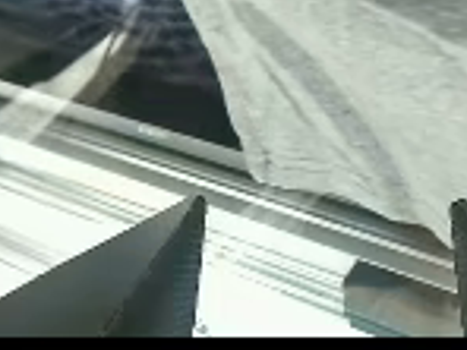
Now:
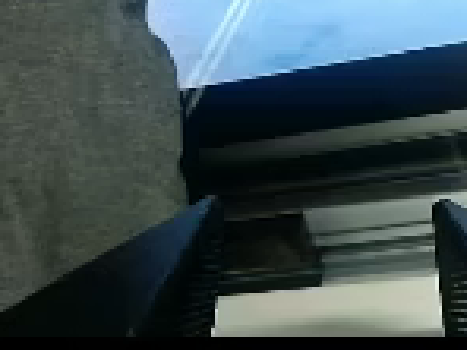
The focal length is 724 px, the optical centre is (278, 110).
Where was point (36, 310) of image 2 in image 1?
on the gripper
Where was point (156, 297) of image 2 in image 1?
on the gripper
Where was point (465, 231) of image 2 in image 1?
on the gripper
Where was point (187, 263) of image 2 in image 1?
on the gripper
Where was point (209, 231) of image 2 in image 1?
on the gripper
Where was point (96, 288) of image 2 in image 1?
on the gripper
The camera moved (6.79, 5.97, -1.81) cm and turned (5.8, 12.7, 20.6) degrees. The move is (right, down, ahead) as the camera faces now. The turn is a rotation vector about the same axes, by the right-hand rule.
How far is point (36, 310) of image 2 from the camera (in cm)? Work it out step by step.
In image 1: it moves with the camera, so can't triangulate
Depth ~ 10.7 cm
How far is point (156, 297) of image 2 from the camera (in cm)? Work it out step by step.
In image 1: it moves with the camera, so can't triangulate
Depth ~ 11.9 cm
